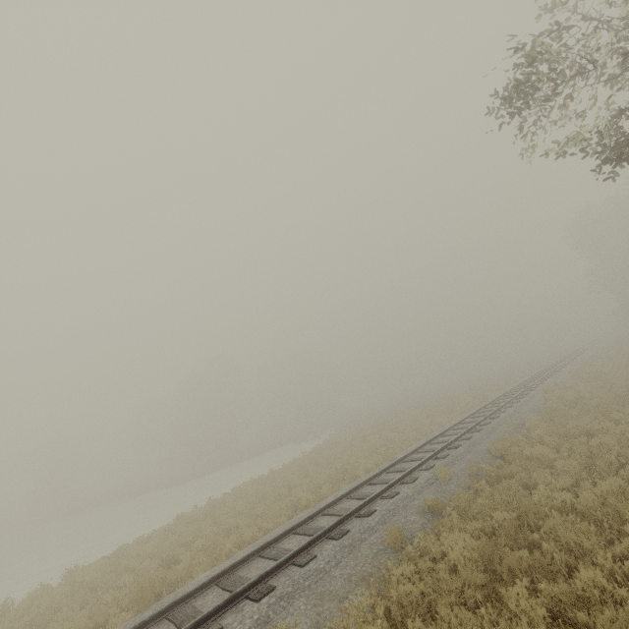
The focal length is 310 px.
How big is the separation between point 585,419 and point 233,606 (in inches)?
533

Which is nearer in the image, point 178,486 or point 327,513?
point 327,513

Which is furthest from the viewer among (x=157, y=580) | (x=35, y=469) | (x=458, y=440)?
(x=35, y=469)

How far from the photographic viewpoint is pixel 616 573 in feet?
14.9

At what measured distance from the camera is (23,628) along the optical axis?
9.56 meters

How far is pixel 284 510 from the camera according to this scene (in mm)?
12719

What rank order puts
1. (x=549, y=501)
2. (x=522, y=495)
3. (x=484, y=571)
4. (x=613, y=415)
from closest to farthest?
1. (x=484, y=571)
2. (x=549, y=501)
3. (x=522, y=495)
4. (x=613, y=415)

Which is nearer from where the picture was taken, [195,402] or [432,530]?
[432,530]

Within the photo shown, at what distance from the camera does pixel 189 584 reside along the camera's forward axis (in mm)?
8789

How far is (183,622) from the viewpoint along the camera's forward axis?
649 cm

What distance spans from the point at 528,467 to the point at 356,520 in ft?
18.0

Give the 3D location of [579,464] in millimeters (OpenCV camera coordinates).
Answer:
(7132, 4036, 8469)

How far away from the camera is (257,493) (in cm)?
1734

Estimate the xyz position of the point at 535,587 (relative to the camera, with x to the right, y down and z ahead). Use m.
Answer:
(3.72, 4.60, 5.31)

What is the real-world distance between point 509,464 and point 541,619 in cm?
785

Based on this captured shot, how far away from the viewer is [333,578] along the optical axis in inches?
266

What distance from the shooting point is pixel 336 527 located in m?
8.75

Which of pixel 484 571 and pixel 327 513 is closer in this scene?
pixel 484 571
